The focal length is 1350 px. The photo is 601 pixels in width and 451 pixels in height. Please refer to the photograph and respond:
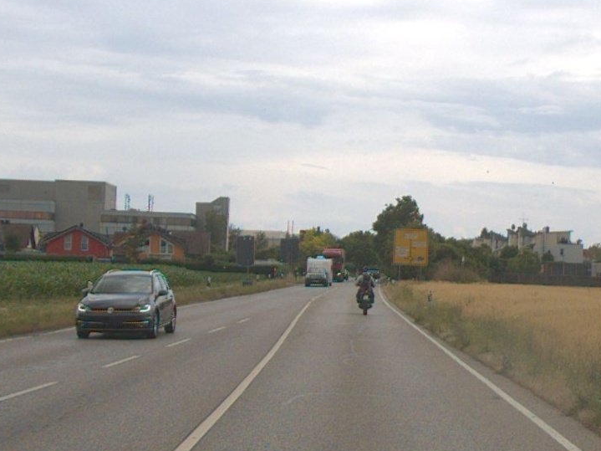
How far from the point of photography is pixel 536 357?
2503 cm

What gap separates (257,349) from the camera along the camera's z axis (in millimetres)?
28118

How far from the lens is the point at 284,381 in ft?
66.2

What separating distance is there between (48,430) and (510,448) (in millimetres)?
4447

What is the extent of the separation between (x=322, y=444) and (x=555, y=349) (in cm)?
1320

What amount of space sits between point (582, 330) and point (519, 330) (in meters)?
3.35

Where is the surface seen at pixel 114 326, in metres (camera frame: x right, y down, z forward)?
(-4.19, 2.18, 30.73)

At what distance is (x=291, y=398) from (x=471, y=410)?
2.40m

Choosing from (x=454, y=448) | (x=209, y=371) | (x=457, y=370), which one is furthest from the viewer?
(x=457, y=370)

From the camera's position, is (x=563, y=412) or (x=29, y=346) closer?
(x=563, y=412)

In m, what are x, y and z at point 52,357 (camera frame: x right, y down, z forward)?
(-4.48, 2.28, 24.70)

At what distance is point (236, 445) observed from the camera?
12353 mm

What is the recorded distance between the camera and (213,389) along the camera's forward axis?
1830 centimetres

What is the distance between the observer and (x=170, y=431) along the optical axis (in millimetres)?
13300

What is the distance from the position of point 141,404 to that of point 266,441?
3.53 metres

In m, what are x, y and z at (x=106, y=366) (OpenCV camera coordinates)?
(-3.21, 2.23, 22.56)

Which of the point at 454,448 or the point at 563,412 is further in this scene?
the point at 563,412

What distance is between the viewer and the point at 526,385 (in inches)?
794

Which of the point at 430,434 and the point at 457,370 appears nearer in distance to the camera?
the point at 430,434

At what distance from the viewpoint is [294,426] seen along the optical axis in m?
14.0

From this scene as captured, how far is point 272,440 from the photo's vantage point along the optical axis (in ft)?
42.0

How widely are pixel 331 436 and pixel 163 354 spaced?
1347cm

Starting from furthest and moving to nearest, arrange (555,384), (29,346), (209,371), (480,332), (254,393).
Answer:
1. (480,332)
2. (29,346)
3. (209,371)
4. (555,384)
5. (254,393)
